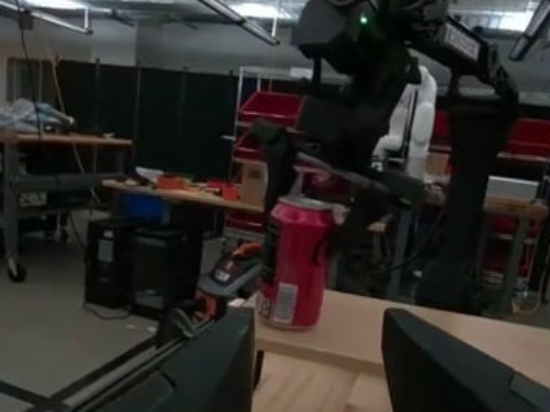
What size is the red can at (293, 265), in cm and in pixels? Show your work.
Physical size ≈ 12.8 cm
Edge pixels: (284, 327), (304, 197)
Size in pixels = √((304 − 284)² + (327 − 197)²) = 132 px
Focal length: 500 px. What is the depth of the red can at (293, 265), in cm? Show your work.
Depth = focal length × physical size ÷ size in pixels = 500 × 12.8 ÷ 132 = 48.5 cm
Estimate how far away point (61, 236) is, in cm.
446.7
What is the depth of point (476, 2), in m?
3.969
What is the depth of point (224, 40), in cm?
505.7
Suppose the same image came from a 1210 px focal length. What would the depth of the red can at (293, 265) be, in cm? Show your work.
Depth = focal length × physical size ÷ size in pixels = 1210 × 12.8 ÷ 132 = 117.3 cm
